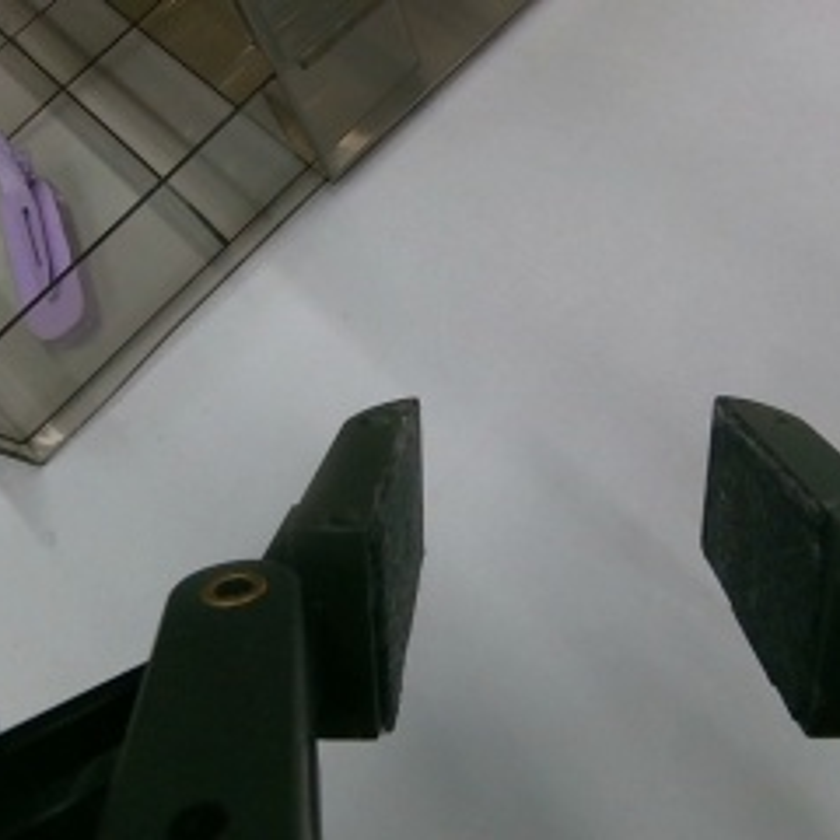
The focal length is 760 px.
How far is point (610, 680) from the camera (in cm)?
14.2
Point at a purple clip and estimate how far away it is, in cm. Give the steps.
Position in the image: (36, 236)
Opposite edges: (5, 240), (62, 225)
Apparent size = √((62 − 5)² + (240 − 225)²) = 59 px
Actual size ≈ 1.4 cm
Distance from the camera = focal length × actual size / apparent size = 760 × 1.4 / 59 = 18.0 cm
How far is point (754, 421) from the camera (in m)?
0.092
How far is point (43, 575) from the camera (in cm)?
16.0
